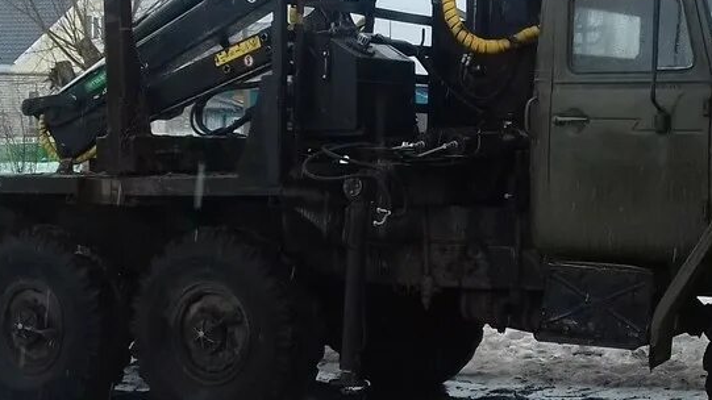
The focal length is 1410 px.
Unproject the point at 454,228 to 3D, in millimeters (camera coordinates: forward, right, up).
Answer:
(8203, 575, -164)

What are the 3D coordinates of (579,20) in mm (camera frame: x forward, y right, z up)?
(7549, 1200, 964)

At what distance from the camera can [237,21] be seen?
9.46m

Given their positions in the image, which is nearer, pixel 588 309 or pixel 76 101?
pixel 588 309

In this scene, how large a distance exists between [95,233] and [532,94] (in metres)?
3.29

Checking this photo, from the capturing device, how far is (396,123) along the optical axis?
8.78 m

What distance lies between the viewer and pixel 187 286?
344 inches

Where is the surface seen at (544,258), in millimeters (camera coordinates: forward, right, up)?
(7789, 1041, -323)

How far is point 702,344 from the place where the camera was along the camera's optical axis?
1123 cm

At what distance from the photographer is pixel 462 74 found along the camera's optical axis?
8.58 metres

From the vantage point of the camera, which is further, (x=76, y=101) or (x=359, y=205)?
(x=76, y=101)

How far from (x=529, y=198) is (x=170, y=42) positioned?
301 cm

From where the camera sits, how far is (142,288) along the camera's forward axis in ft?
29.4

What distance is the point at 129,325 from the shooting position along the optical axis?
9307mm

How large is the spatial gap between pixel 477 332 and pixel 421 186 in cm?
210

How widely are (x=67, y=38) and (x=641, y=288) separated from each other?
33888 mm

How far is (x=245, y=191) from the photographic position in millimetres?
8678

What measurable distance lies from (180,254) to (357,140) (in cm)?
131

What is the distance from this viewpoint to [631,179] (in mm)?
7346

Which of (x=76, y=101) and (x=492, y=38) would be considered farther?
(x=76, y=101)

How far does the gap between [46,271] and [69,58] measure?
26.5 m
